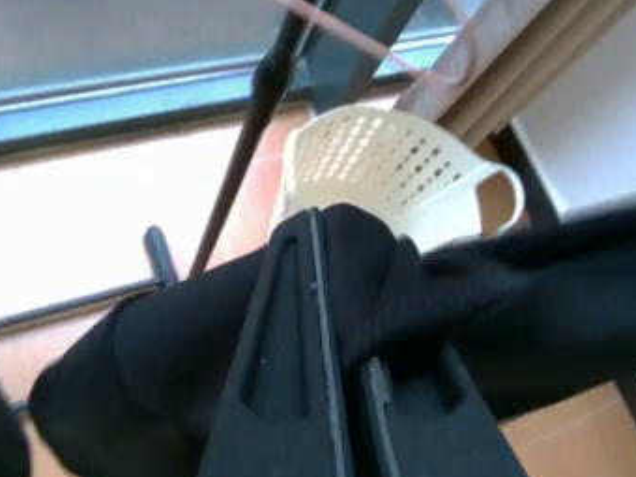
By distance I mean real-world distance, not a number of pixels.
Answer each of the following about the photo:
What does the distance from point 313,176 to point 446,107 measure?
261 millimetres

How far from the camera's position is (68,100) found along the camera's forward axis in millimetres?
1113

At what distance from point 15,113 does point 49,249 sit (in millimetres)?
256

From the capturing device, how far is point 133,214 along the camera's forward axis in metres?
1.11

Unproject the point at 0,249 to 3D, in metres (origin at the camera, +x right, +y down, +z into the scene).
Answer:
(-0.554, 0.019, 1.027)

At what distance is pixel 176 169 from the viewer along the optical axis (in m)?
1.16

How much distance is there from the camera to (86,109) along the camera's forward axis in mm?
1133

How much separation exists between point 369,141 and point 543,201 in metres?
0.58

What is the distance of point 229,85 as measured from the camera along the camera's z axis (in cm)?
126.5

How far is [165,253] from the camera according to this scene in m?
1.11

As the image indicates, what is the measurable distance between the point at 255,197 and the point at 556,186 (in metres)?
0.69

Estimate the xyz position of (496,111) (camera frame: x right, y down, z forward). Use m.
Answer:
(0.311, -0.222, 1.087)

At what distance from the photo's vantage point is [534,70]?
1020 millimetres

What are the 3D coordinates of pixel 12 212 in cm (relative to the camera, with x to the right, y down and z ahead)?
(-54.3, -4.7, 104.9)

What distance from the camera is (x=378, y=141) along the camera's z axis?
42.58 inches

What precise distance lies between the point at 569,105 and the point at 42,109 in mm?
1036

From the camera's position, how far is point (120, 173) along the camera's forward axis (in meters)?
1.13

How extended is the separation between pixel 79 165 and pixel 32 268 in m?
0.21
